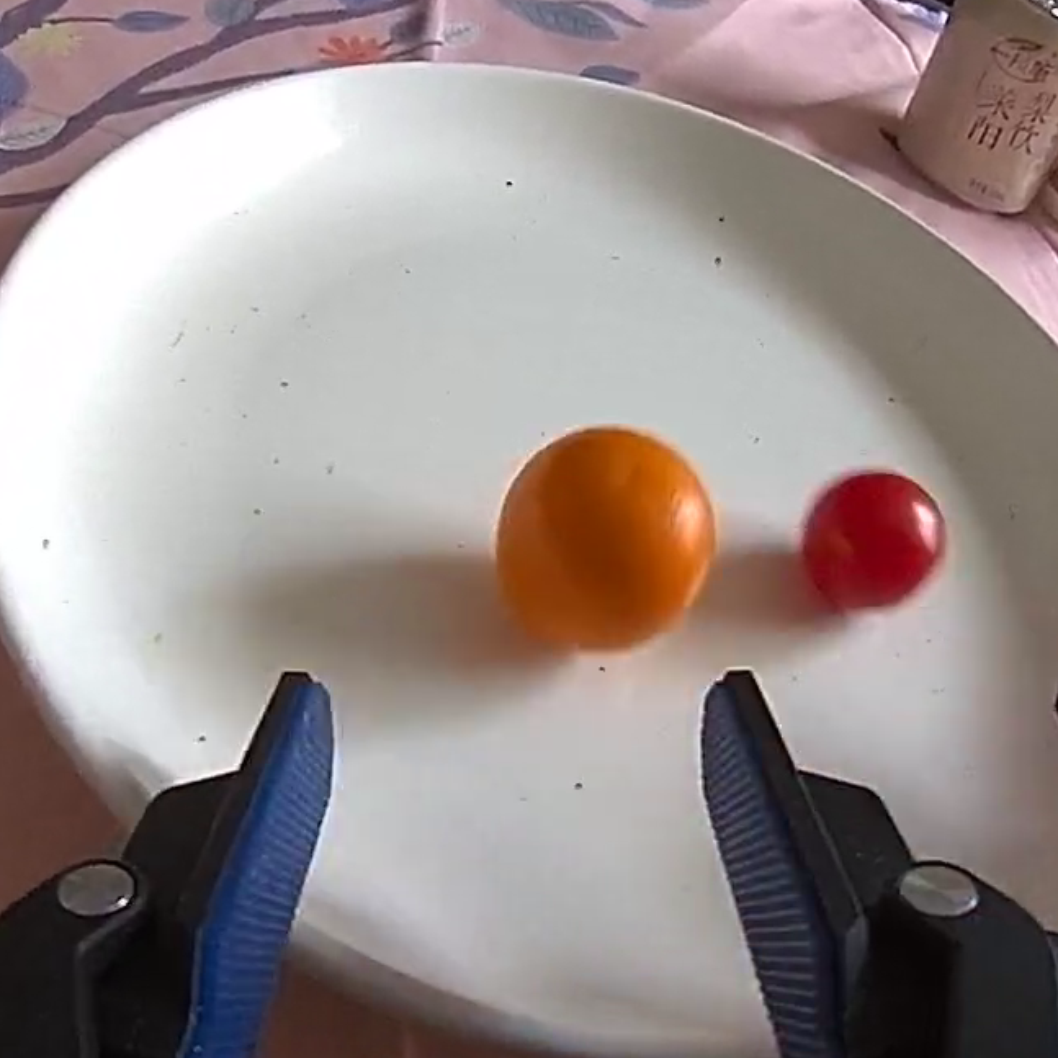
Turn the photo upside down with a half-turn. Is the orange located at (604,517) then to the right or left of the red cherry tomato located at (867,546)?
A) right
B) left
Answer: A
Looking from the camera, where would a wedge on the red cherry tomato located at (867,546) stop it from drifting sideways into the orange located at (604,517), left or right?
A) left
B) right
Answer: A
Going by the picture, should the white oval plate located at (267,370) be shifted left or right to make it more off-centre?
A) right
B) left
Answer: B
If you were moving the white oval plate located at (267,370) instead, would you move it right or left, as the camera sees it, to put it dead centre?
A) left
B) right
Answer: B
